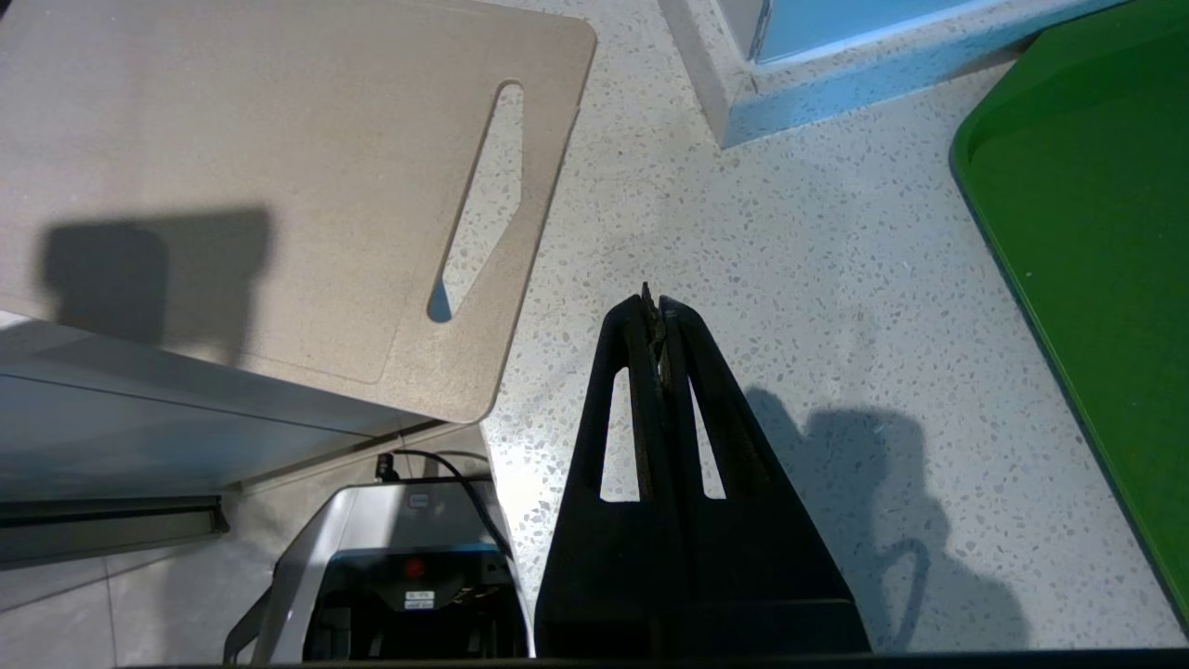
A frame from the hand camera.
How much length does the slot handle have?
Approx. 0.125 meters.
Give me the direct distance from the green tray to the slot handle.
Approx. 0.312 meters.
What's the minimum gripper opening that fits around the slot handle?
Approx. 0.030 meters.
